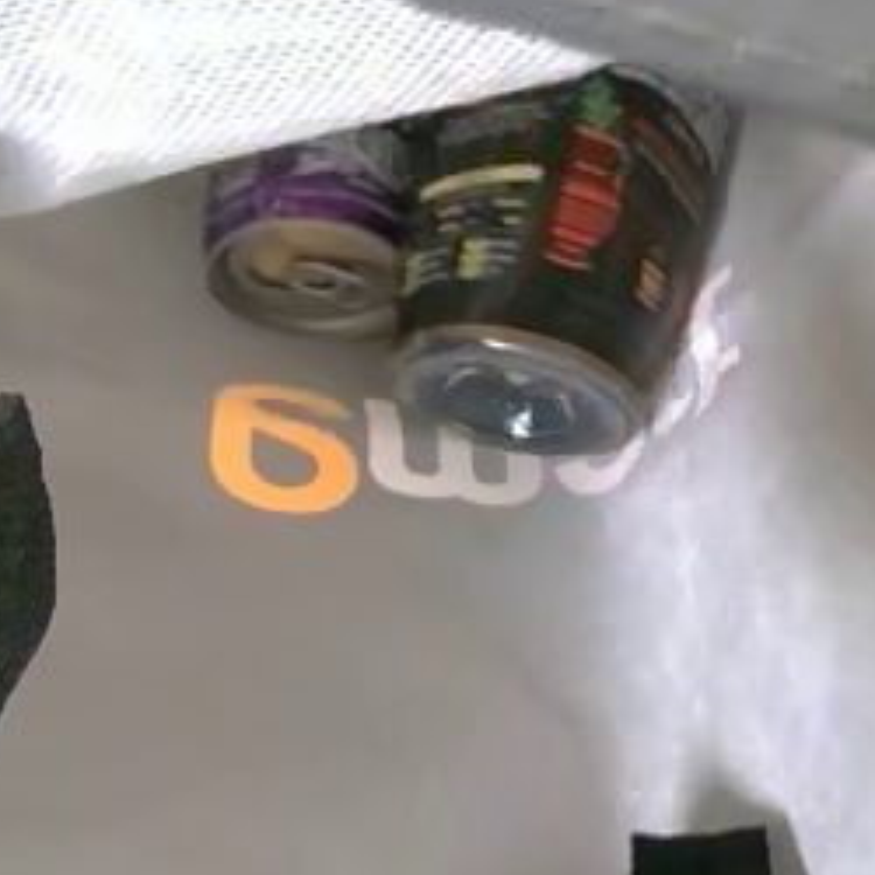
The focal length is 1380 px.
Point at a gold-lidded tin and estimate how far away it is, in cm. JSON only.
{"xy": [572, 201], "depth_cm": 31.6}
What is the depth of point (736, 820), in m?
0.29
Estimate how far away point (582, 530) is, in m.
0.34
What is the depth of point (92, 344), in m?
0.33
